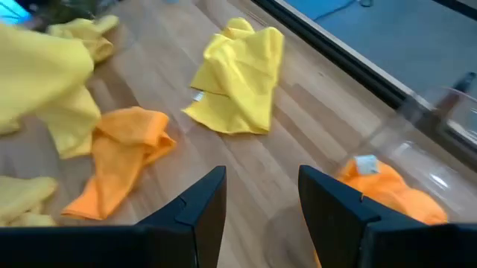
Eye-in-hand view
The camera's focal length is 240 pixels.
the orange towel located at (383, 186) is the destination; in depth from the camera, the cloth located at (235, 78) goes closer
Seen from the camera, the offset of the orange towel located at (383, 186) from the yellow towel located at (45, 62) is 15.1 inches right, 5.5 inches down and 1.7 inches back.
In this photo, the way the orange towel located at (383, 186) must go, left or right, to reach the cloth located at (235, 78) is left.
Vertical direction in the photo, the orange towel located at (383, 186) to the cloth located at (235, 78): up.
